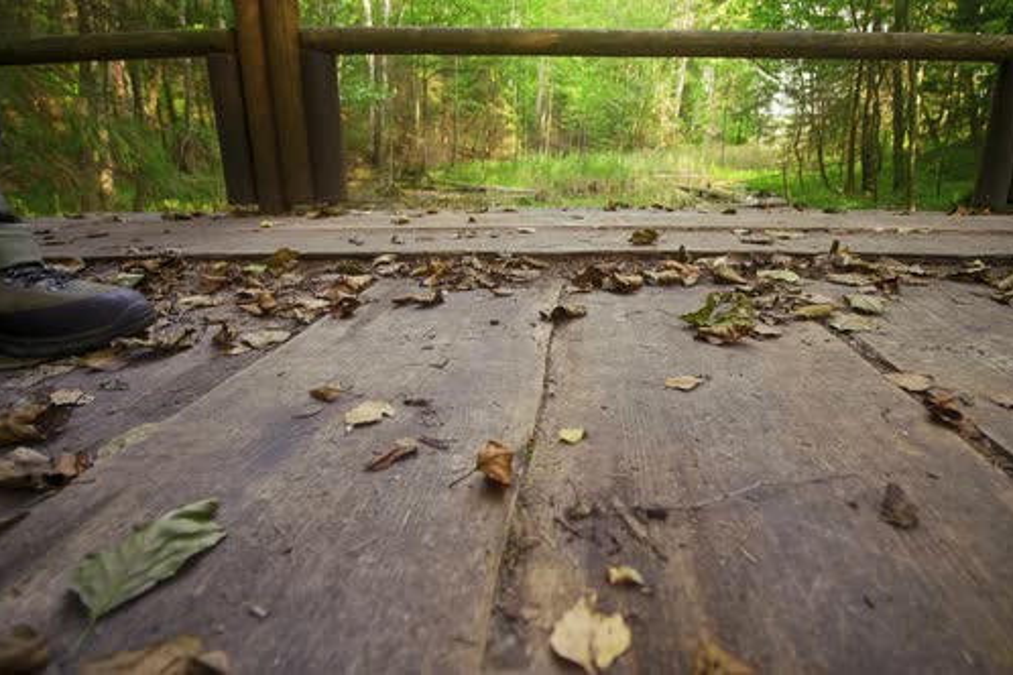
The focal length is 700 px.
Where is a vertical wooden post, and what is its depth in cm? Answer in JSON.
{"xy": [324, 127], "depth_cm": 293.1}
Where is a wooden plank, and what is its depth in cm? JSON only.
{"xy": [686, 45], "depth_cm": 283.9}
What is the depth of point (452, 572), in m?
0.95
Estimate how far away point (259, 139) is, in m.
2.85
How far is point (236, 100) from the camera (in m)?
2.81
